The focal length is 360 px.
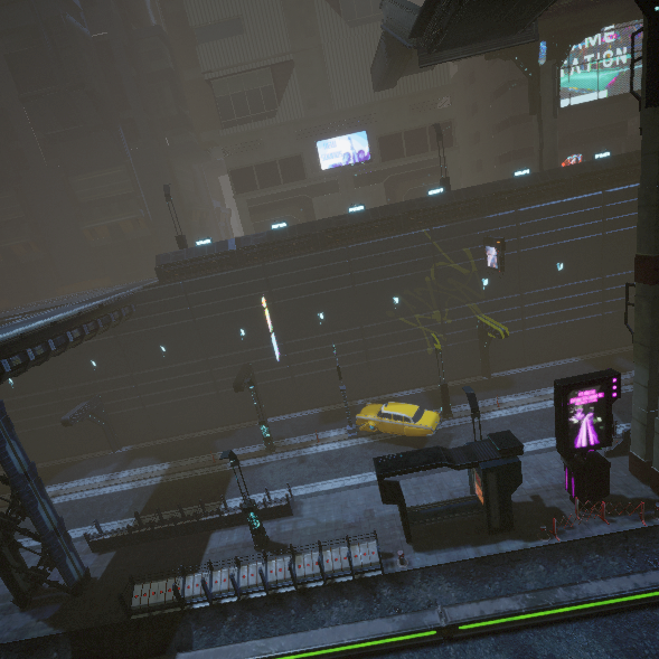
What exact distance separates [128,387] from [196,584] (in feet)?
56.3

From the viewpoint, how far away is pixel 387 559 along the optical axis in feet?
49.7

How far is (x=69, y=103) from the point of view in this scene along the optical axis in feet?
106

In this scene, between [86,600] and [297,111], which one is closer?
[86,600]

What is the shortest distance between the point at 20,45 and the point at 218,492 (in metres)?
42.1

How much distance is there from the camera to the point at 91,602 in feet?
53.0

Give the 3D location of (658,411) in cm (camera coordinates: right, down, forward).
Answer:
(1322, 326, 1445)

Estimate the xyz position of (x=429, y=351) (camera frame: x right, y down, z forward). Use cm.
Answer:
(764, 168, 2750)

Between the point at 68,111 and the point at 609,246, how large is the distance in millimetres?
46968

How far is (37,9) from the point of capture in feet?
98.8

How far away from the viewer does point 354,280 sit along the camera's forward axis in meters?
25.8

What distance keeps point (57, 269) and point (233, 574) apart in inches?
1576

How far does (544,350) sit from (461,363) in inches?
255

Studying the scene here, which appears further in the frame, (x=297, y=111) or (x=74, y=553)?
(x=297, y=111)

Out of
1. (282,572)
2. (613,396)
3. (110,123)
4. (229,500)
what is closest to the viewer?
(613,396)

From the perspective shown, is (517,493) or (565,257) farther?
(565,257)

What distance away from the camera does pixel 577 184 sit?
81.3 ft

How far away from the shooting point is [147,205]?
125 ft

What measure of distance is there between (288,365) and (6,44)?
38.2 meters

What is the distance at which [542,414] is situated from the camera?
2212 cm

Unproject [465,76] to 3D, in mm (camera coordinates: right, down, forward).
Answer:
(15460, -28700, 40239)

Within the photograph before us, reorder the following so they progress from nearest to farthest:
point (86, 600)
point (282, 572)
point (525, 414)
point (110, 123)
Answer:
point (282, 572) → point (86, 600) → point (525, 414) → point (110, 123)

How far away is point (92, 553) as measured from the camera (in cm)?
1894
